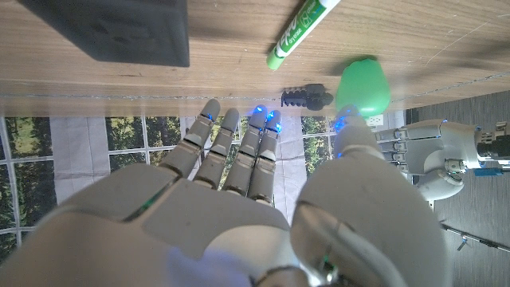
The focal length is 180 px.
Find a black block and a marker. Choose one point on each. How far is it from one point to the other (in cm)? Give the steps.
Black block: pixel (119, 32), depth: about 8.0 cm
Marker: pixel (301, 29), depth: about 14.5 cm
Difference in the image plane: about 10.6 cm
Depth difference = 14.5 - 8.0 = 6.5 cm
Distance = sqrt(difference in the image plane^2 + depth difference^2) = sqrt(10.6^2 + 6.5^2) = 12.4 cm
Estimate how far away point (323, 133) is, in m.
0.76
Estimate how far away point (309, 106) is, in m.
0.35
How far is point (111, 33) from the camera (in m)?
0.08
